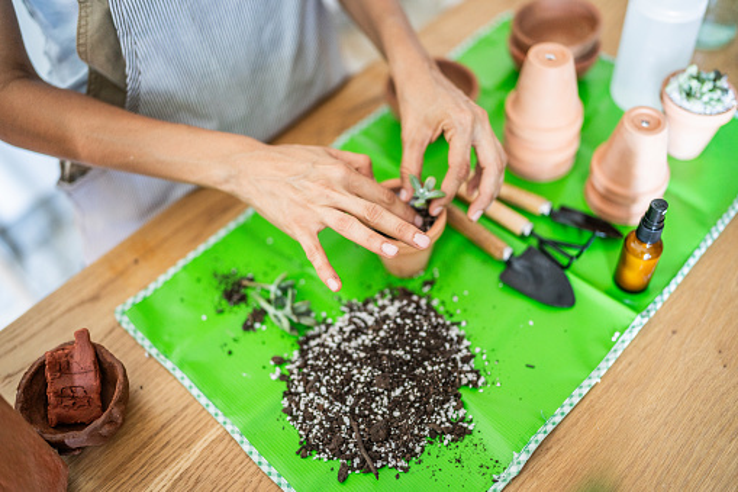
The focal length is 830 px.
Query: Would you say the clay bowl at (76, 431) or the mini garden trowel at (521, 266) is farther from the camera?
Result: The mini garden trowel
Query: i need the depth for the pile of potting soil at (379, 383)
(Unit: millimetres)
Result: About 719mm
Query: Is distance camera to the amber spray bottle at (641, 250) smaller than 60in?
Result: Yes
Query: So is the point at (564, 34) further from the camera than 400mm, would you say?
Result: Yes
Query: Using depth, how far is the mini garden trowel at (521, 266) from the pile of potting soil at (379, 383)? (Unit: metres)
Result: About 0.181m
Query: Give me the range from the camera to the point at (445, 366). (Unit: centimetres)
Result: About 73.4cm
